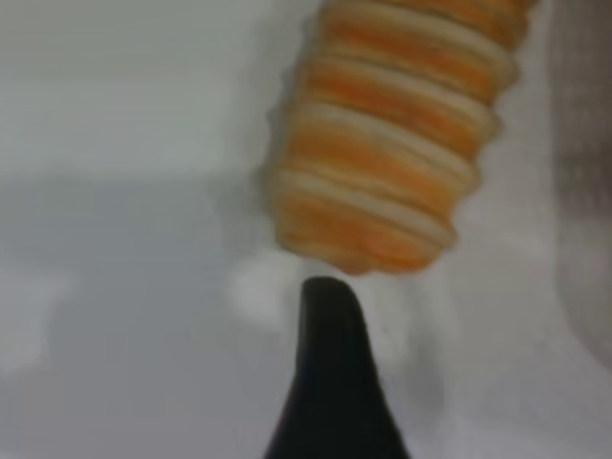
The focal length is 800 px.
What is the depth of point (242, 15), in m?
0.279
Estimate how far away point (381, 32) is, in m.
0.245
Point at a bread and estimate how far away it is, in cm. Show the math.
Location: (391, 120)
Edge pixels: (320, 17), (508, 86)
Span in the image = sqrt((508 - 320)^2 + (86 - 17)^2) = 200 px
True span: about 6.1 cm
Depth = focal length * true span / span in the image = 800 * 6.1 / 200 = 24.4 cm
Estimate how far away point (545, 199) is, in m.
0.280
